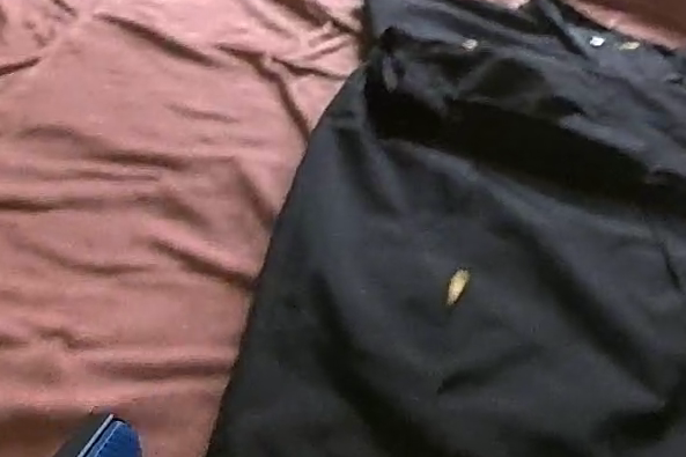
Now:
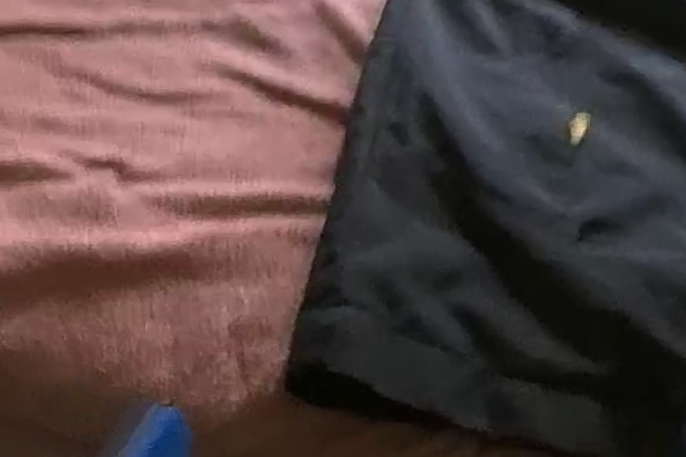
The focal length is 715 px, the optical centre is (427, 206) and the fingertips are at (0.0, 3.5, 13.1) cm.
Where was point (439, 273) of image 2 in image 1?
[316, 430]
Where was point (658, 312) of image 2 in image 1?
out of view
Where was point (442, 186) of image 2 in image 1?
[324, 355]
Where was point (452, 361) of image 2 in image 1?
out of view
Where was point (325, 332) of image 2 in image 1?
out of view
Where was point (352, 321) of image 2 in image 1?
out of view
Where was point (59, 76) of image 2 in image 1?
[17, 250]
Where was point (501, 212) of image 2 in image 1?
[373, 376]
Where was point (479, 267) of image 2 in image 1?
[352, 422]
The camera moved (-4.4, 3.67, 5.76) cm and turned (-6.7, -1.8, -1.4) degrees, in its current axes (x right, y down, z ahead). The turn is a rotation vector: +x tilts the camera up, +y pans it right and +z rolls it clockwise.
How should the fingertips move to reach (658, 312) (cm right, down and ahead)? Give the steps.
Match in image 1: out of view, so can't triangulate
Depth ≈ 25.7 cm
Right of the camera ≈ 8.7 cm
Down from the camera ≈ 4.0 cm
Offset = (right, down, depth) - fingertips = (8.7, 4.0, 25.7) - (0.0, 3.5, 13.1) = (8.7, 0.5, 12.6) cm
Between the fingers? no
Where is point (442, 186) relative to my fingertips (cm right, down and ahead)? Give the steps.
Match in image 1: (324, 355)
Lens distortion: small
Without the rotation = (324, 355) rotated by (6.7, 1.8, 1.4) degrees = (346, 267)
Disparity in x = 346 - 442 = -96 px
Pixels from centre = 346 - 427 = -81 px
Depth = (focal length × move right - pixels from centre × move ahead) / disparity = (715 × (-4.4) - (-81) × 5.76) / (-96) = (-3146 - (-466.56)) / (-96) = -2679.44 / (-96) = 27.9 cm
Right of the camera = (x - centre x) × depth / focal length = (442 - 427) × 27.9 / 715 = 0.6 cm
Down from the camera = (y - centre y) × depth / focal length = (186 - 206) × 27.9 / 715 = -0.8 cm
Offset = (right, down, depth) - fingertips = (0.6, -0.8, 27.9) - (0.0, 3.5, 13.1) = (0.6, -4.3, 14.8) cm
Between the fingers? no
